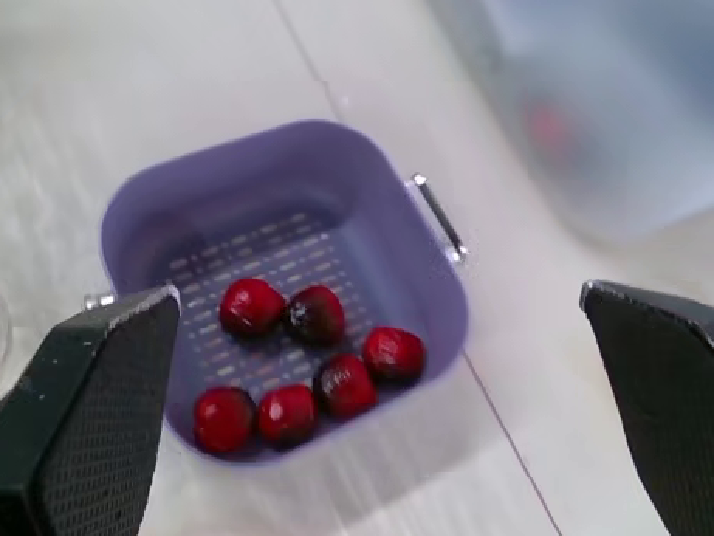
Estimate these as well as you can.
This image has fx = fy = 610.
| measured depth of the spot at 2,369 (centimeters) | 27.6 |
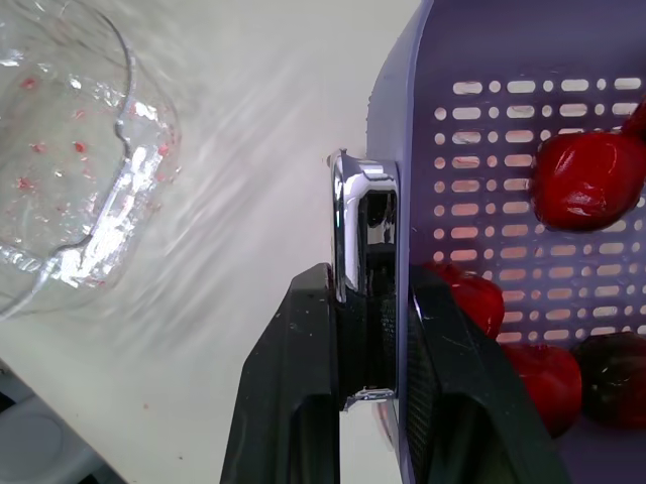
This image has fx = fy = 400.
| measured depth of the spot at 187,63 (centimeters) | 24.4 |
